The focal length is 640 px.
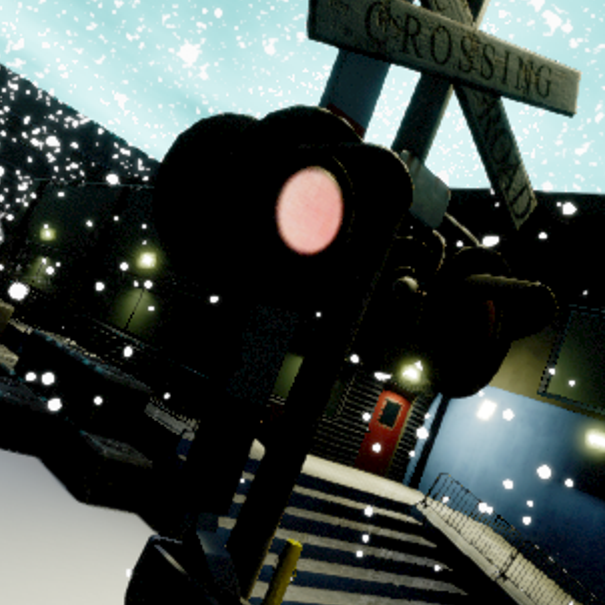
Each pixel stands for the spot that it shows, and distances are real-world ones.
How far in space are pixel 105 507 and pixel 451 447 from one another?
11.1 metres

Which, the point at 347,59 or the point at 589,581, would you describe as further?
the point at 589,581

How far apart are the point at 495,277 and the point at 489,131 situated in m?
0.76

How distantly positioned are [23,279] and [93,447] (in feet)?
52.0

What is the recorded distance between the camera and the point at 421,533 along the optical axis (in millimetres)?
14093

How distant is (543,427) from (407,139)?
15.5 m

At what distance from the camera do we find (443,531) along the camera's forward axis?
13909 millimetres

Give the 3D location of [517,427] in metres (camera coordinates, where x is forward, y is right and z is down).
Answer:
(17.22, 5.84, 3.33)

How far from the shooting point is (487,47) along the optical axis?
3002 millimetres

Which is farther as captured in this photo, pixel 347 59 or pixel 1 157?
pixel 1 157

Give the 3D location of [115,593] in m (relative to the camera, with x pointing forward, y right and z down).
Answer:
(7.28, -2.04, 3.18)

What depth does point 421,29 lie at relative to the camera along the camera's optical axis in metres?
2.71

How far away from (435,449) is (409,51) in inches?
680

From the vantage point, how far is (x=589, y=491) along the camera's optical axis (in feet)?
50.4

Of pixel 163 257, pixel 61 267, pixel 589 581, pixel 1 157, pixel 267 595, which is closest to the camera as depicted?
pixel 267 595

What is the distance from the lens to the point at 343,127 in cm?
242

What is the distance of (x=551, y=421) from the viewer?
16.6 metres

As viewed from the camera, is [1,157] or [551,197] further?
[1,157]

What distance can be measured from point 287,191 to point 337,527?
10339mm

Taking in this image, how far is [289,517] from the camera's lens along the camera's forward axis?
10.8m

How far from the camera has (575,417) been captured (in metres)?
16.2

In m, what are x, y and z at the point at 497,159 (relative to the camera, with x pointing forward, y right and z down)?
(3.25, 1.02, -0.75)

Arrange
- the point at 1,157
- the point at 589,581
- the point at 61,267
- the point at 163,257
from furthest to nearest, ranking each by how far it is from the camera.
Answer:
the point at 1,157 → the point at 61,267 → the point at 163,257 → the point at 589,581
